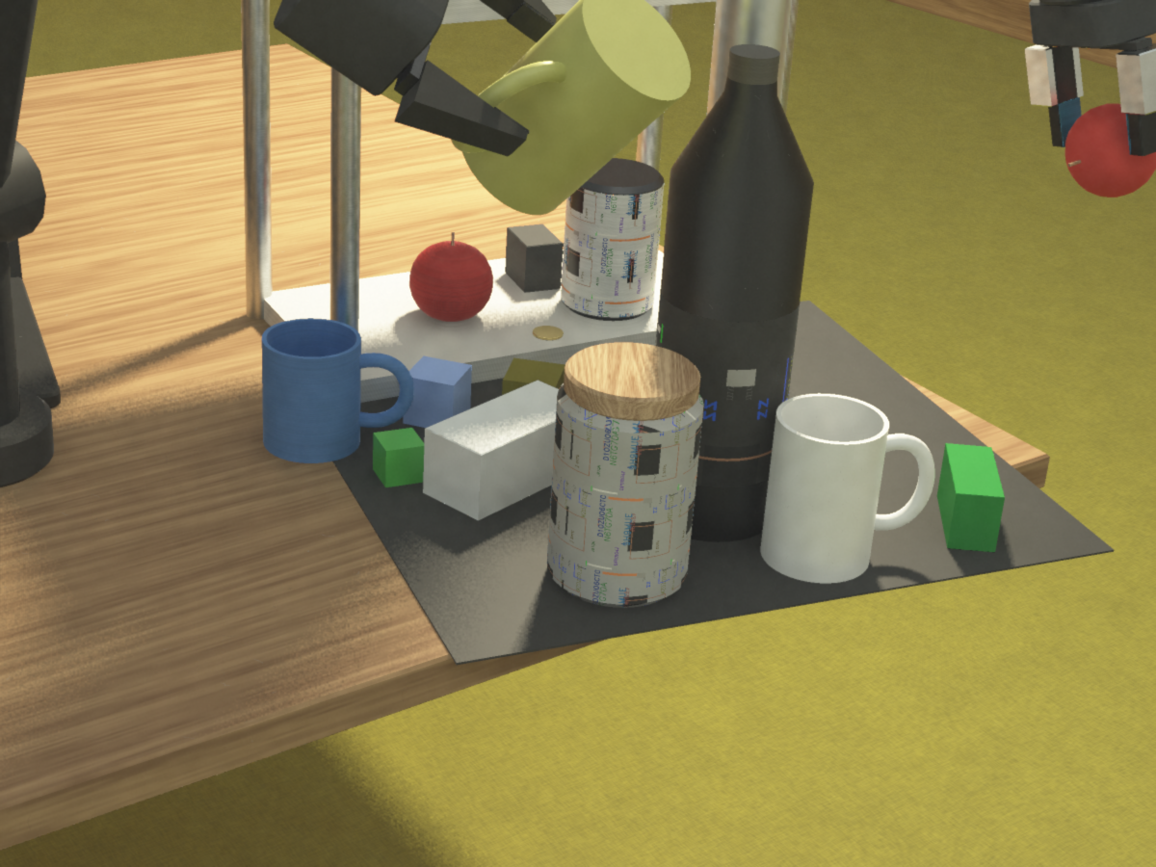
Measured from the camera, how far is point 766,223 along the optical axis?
1.18 m

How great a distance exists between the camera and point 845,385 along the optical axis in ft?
4.93

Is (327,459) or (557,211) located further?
(557,211)

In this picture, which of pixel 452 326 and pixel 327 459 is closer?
pixel 327 459

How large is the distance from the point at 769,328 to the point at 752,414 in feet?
0.19

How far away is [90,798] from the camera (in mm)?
1031

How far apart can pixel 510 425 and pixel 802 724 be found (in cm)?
107.0

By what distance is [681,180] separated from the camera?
3.912 feet

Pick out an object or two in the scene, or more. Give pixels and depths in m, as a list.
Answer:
- jar (624, 474): 1.152 m

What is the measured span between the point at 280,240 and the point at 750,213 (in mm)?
635

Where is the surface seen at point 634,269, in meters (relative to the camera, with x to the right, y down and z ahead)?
(0.043, -0.126, 1.521)

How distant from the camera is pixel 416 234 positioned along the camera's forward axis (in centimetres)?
173.0

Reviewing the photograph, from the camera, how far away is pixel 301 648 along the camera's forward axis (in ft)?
3.75

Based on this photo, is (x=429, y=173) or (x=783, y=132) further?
(x=429, y=173)

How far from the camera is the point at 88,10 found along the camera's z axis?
15.486ft

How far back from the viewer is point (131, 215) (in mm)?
1730

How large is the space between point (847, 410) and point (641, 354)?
6.00 inches

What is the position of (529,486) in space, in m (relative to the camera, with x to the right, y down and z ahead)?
(-0.032, 0.035, 1.313)
